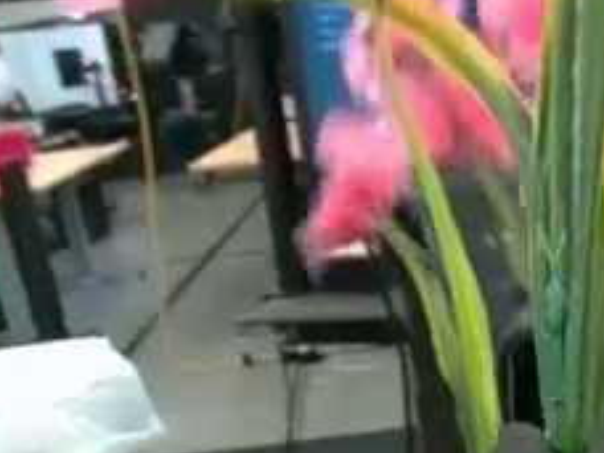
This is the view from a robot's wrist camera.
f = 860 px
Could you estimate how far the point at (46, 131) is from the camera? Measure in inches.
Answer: Roughly 222.1 in from the viewpoint.
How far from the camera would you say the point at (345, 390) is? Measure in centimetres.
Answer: 334.7 cm or so.
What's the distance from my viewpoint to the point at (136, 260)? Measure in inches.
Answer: Close to 216.3 in.
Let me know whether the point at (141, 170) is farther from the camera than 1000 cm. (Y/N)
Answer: N.
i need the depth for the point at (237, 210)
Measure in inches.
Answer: The point at (237, 210) sits about 240.5 in away.
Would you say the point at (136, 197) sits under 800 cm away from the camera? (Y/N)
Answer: Y.
